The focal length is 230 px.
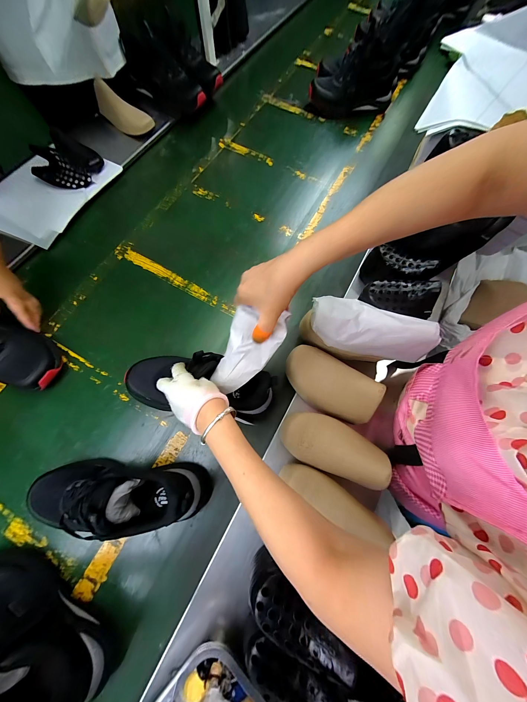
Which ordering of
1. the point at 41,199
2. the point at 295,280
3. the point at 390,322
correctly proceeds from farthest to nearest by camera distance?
the point at 41,199
the point at 390,322
the point at 295,280

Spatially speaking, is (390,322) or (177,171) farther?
(177,171)

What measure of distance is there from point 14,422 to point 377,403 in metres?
0.740

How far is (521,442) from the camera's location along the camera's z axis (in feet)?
0.515

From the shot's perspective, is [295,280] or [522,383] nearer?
[522,383]

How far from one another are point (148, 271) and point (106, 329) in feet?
0.608

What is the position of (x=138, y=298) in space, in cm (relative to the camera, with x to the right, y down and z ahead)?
(-32.4, -13.7, 61.0)

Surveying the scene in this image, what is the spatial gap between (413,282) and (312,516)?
18.42 inches

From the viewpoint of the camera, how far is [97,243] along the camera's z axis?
0.732 m

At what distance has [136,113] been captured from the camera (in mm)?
796

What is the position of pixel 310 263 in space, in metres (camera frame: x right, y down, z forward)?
(0.054, -0.100, 0.268)

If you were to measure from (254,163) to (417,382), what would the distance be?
0.832 metres

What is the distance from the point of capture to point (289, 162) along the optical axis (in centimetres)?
77.3

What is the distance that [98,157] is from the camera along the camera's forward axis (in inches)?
28.24

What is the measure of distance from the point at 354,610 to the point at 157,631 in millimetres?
467

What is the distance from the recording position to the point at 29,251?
24.55 inches

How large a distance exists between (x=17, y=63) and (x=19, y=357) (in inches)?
34.97

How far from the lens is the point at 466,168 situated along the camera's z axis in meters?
0.220

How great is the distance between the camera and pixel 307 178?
75.3 cm

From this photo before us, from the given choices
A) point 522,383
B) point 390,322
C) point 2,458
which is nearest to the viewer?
point 522,383

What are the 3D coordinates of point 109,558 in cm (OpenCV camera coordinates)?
(-28.5, 38.3, 43.3)

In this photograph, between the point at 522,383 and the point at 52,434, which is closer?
the point at 522,383

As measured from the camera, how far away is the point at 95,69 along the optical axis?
0.728 m
